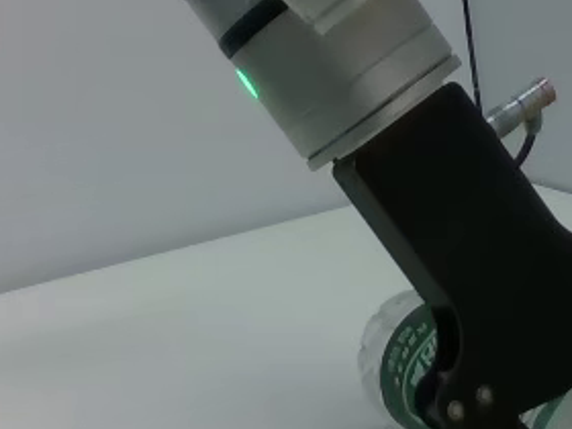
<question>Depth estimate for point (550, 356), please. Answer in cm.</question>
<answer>35.0 cm.</answer>
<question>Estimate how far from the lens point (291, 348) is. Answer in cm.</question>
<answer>64.4 cm.</answer>
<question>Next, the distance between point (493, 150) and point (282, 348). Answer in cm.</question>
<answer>31.8 cm.</answer>
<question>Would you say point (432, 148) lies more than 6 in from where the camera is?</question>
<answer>Yes.</answer>
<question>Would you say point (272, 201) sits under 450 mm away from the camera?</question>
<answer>No.</answer>
